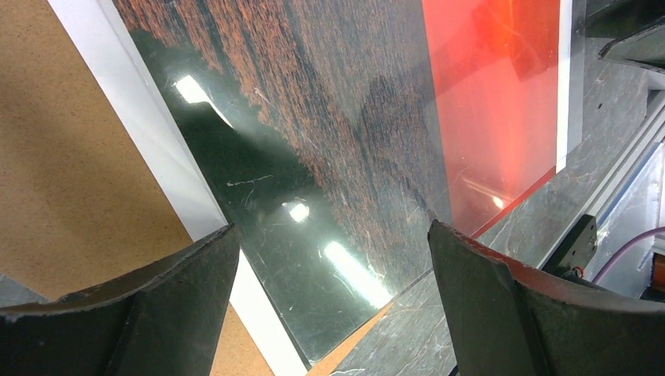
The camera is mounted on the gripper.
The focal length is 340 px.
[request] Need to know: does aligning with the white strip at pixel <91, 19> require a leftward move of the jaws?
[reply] yes
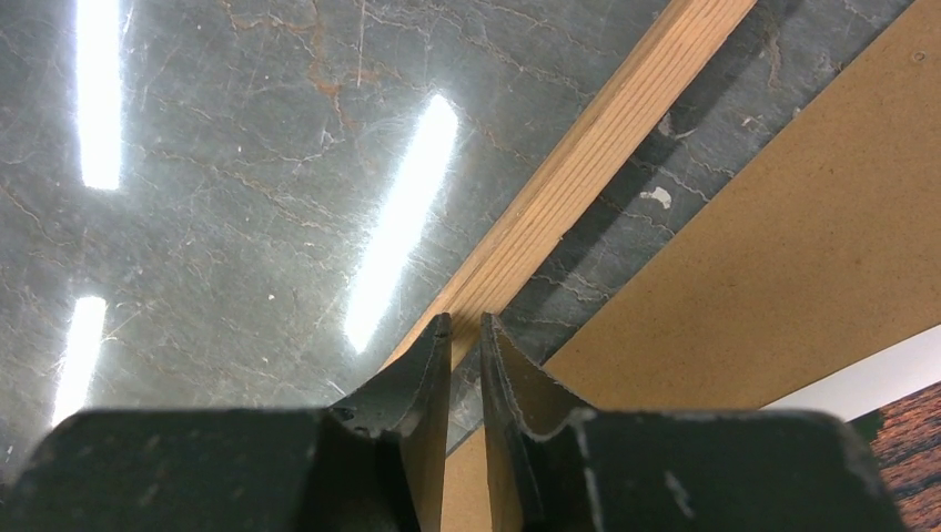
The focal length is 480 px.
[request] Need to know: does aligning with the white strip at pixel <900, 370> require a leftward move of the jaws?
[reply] no
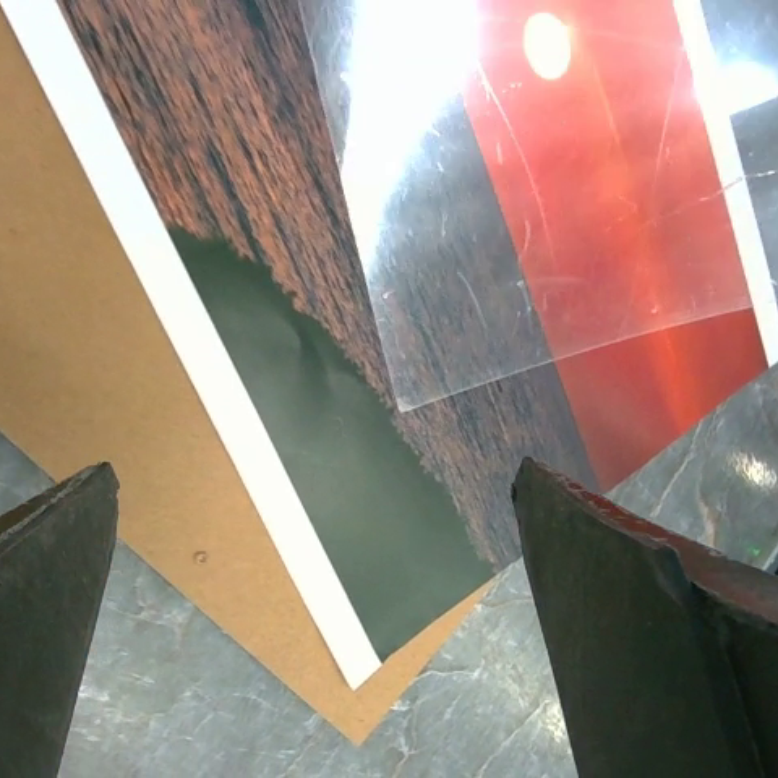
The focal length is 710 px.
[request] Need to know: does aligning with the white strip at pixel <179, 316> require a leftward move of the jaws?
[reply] yes
